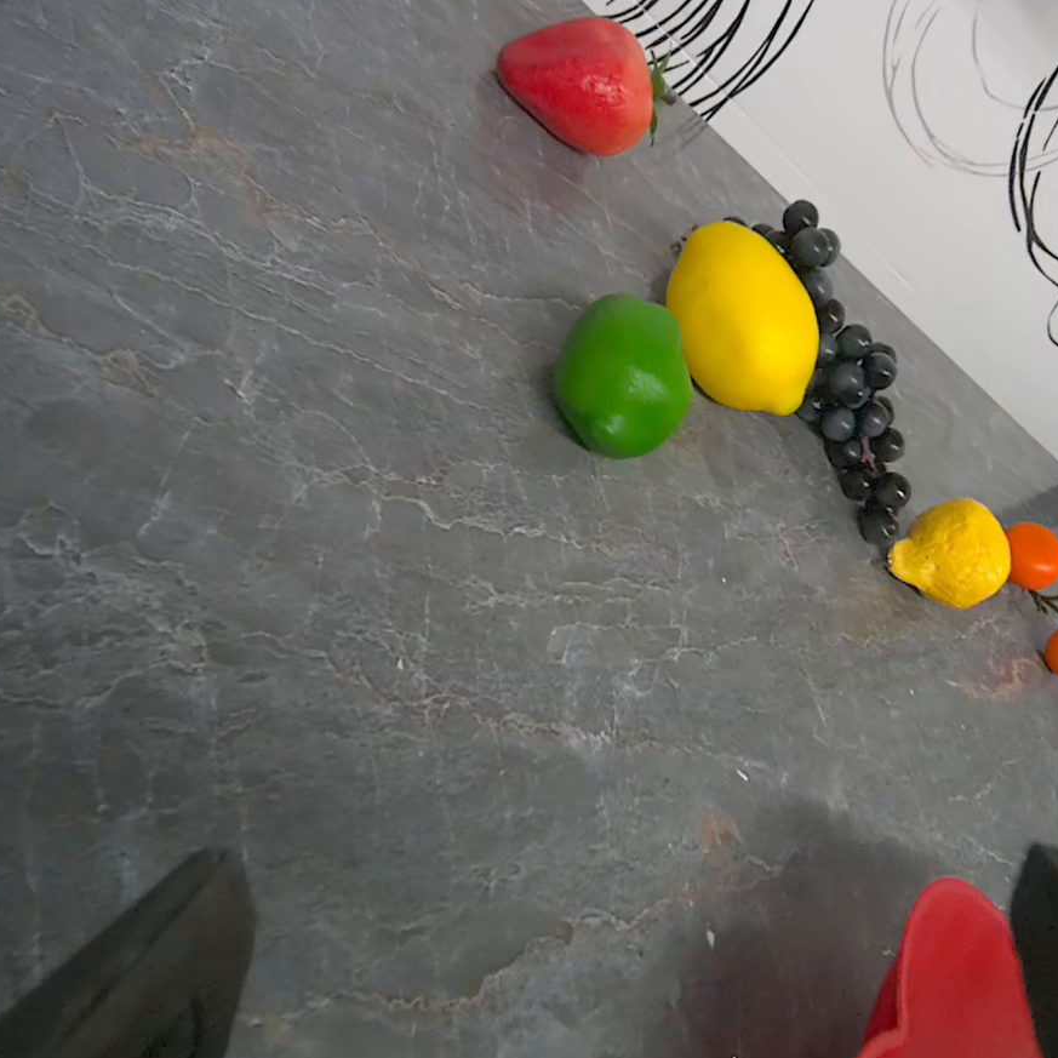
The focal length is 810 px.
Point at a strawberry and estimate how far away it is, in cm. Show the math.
Location: (575, 70)
Edges: (537, 120), (640, 43)
Apparent size = sqrt((640 - 537)^2 + (120 - 43)^2) = 129 px
True size ≈ 5.9 cm
Distance = focal length * true size / apparent size = 810 * 5.9 / 129 = 37.0 cm
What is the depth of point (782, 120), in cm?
61.5
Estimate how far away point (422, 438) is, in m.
0.255
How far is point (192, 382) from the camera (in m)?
0.208
